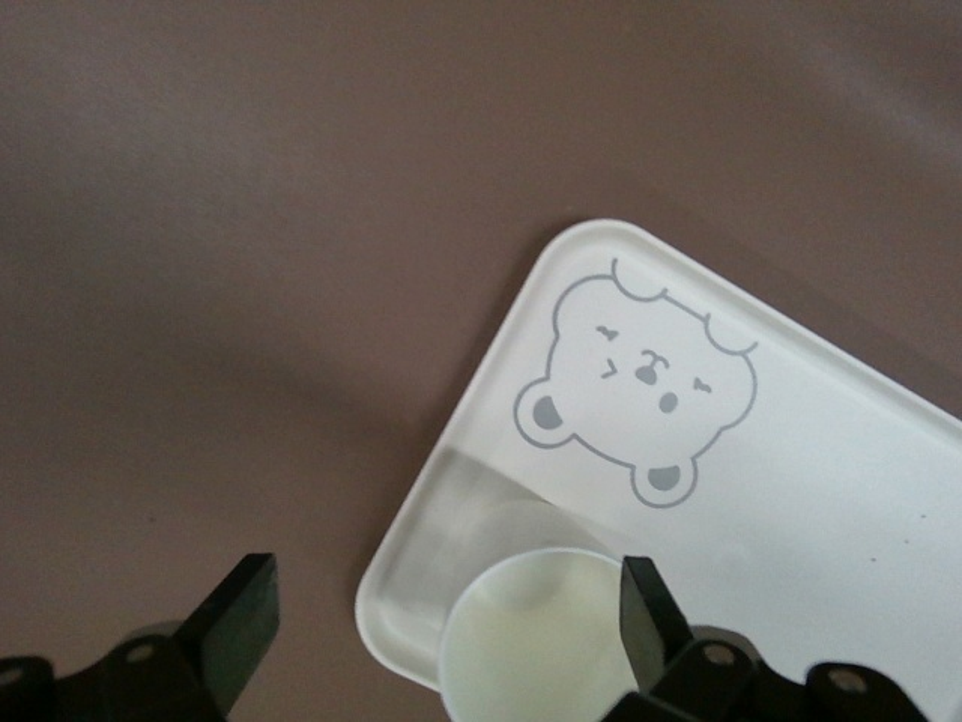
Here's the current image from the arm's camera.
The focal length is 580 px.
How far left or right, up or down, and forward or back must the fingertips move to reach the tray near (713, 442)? 11.5 centimeters to the right / 1.8 centimeters up / 10.7 centimeters forward
